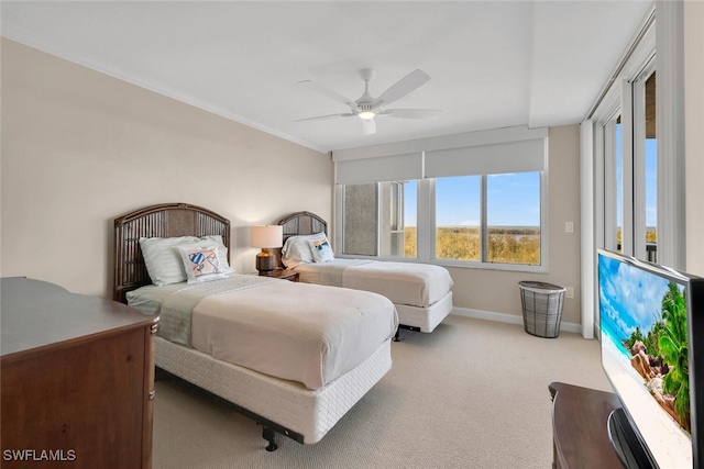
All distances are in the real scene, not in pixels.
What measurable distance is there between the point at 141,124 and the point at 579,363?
4.58 metres

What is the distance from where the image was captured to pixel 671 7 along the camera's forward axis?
1201mm

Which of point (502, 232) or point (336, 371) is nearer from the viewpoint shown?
point (336, 371)

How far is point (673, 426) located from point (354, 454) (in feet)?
4.69

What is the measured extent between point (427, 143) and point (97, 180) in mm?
3898

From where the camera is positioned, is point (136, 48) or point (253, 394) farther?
point (136, 48)

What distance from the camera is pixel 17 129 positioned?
6.85 feet

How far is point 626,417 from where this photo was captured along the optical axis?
1.00 m

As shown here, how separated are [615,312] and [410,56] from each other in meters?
2.10

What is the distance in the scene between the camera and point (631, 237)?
2.26 m

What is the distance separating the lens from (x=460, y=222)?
4.34m

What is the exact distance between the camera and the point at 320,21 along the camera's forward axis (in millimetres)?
1916

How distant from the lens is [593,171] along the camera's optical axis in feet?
10.8

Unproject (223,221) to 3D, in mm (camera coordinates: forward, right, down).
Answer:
(3449, -1475, -152)

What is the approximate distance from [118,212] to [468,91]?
340cm

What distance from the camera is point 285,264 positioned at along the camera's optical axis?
4.15 meters

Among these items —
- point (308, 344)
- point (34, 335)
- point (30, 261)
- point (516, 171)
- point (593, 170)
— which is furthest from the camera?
point (516, 171)

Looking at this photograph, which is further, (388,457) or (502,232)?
(502,232)

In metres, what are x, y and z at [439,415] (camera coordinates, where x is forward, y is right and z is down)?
(1.99, 0.58, 1.20)

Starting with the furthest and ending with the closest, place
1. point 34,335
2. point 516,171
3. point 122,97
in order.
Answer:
1. point 516,171
2. point 122,97
3. point 34,335

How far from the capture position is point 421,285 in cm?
311

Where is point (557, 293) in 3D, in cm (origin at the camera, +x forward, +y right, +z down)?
(330, 226, 65)

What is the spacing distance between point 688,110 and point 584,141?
2.60m
